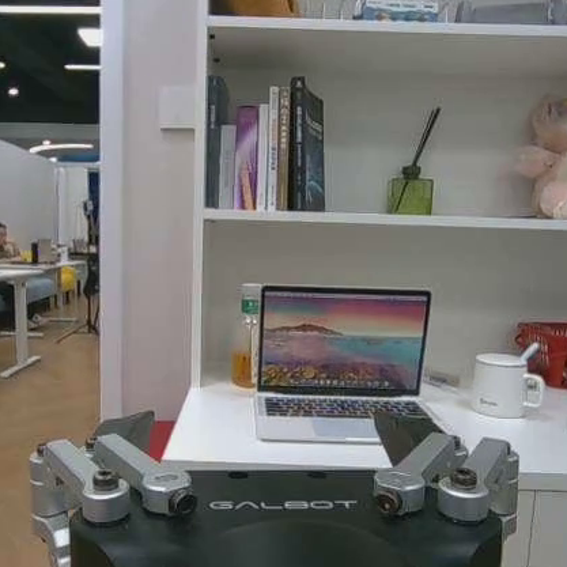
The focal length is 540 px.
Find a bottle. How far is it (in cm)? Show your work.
Pixel: (244, 351)
Edge pixels: (243, 386), (247, 283)
Apparent size = sqrt((247 - 243)^2 + (386 - 283)^2) = 103 px
Real size: about 20.3 cm
Distance = focal length * real size / apparent size = 540 * 20.3 / 103 = 106.4 cm
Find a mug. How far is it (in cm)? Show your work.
Pixel: (506, 389)
Edge pixels: (506, 416), (512, 355)
Apparent size = sqrt((512 - 506)^2 + (416 - 355)^2) = 61 px
Real size: about 10.4 cm
Distance = focal length * real size / apparent size = 540 * 10.4 / 61 = 92.1 cm
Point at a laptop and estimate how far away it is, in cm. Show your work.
Pixel: (340, 351)
Edge pixels: (258, 363), (421, 367)
Apparent size = sqrt((421 - 258)^2 + (367 - 363)^2) = 163 px
Real size: about 29.4 cm
Distance = focal length * real size / apparent size = 540 * 29.4 / 163 = 97.4 cm
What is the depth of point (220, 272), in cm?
124.8
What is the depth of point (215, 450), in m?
0.742
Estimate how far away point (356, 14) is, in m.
1.013
